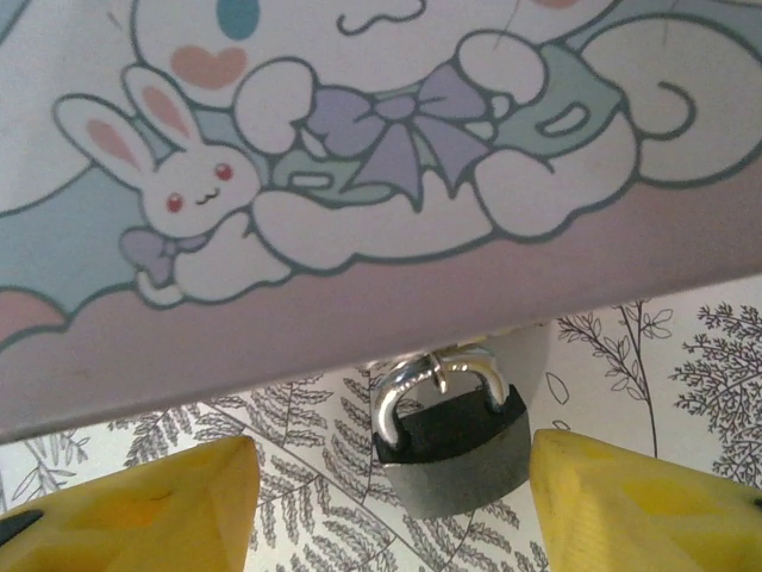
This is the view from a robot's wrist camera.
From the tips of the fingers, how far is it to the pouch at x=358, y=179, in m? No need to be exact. 0.06
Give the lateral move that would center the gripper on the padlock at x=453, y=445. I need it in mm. 12 to the right
